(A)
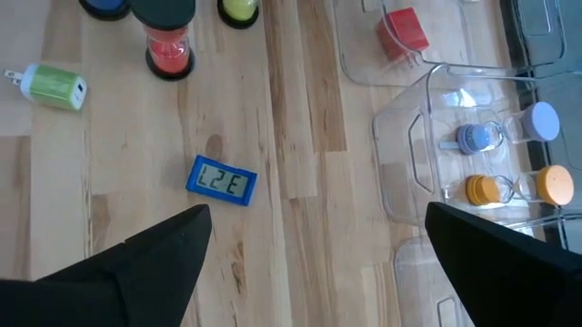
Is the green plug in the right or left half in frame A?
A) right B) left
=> B
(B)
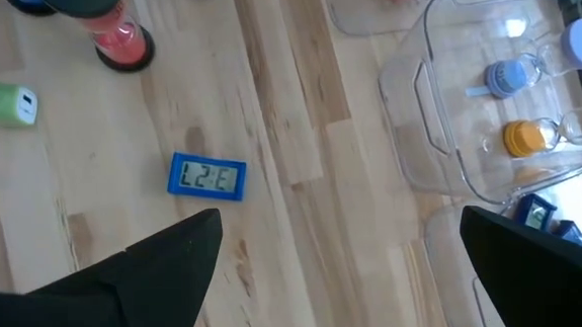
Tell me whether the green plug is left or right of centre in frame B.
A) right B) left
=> B
